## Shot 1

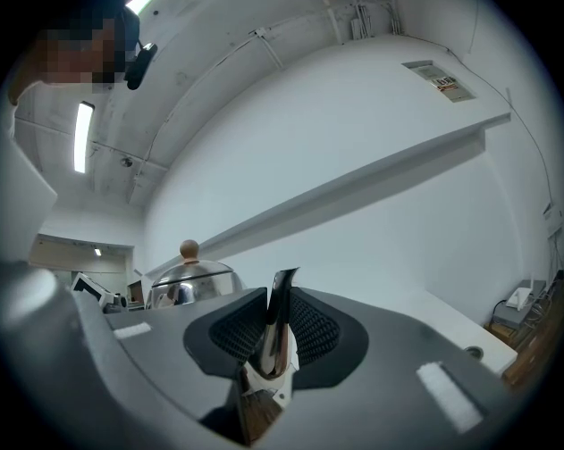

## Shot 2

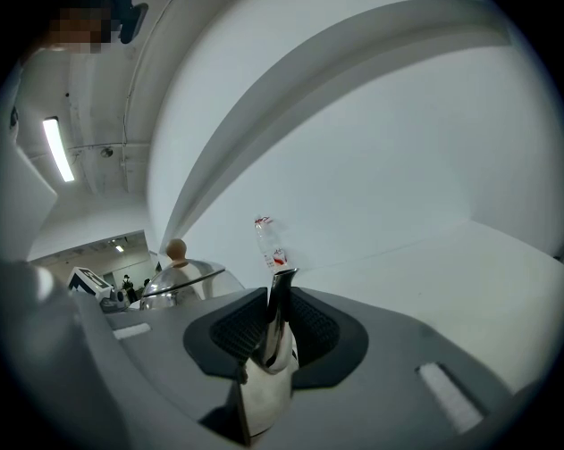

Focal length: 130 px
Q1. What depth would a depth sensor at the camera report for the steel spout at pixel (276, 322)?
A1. 99 mm

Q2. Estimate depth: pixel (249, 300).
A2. 85 mm

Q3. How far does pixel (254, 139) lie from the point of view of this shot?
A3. 581 mm

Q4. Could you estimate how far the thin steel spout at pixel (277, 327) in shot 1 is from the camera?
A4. 98 mm

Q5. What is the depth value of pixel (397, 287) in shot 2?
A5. 333 mm

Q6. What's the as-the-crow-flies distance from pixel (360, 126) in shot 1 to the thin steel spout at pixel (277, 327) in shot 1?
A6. 894 mm

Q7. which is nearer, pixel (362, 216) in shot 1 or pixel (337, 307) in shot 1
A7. pixel (337, 307) in shot 1

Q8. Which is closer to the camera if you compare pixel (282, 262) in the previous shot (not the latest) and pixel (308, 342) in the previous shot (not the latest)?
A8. pixel (308, 342) in the previous shot (not the latest)

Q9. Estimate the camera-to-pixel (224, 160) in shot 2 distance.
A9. 706 mm

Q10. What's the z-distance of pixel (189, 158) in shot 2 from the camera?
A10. 663 mm

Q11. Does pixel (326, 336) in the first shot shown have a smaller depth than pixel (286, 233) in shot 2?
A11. yes

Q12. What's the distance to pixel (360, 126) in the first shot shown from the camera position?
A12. 574 mm

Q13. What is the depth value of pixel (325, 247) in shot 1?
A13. 741 mm

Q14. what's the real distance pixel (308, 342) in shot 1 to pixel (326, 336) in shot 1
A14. 26 mm

